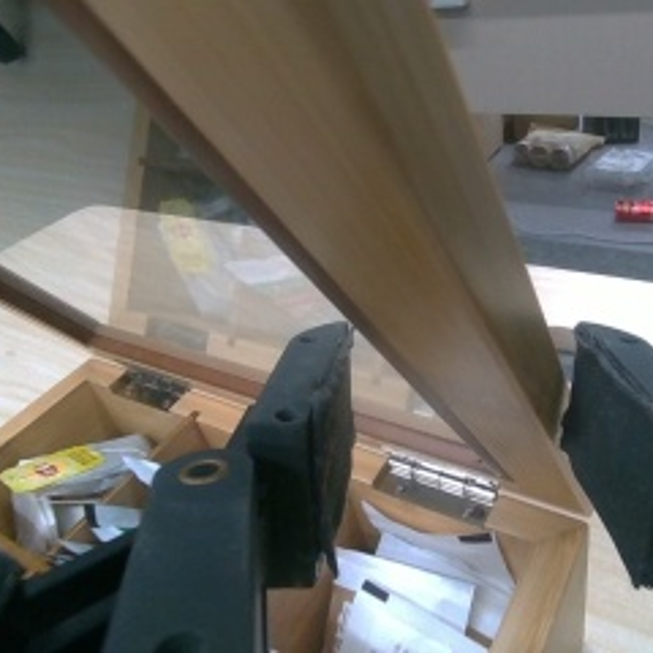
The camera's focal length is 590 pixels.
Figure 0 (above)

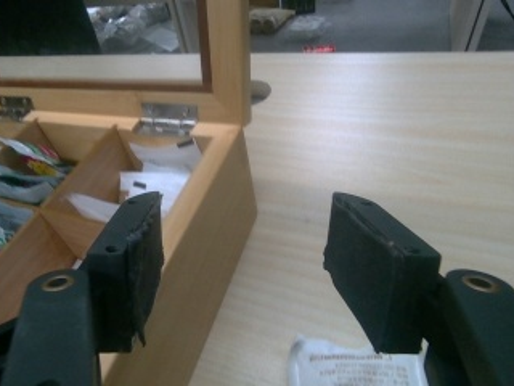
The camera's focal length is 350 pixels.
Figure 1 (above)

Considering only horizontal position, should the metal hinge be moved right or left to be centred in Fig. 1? Right
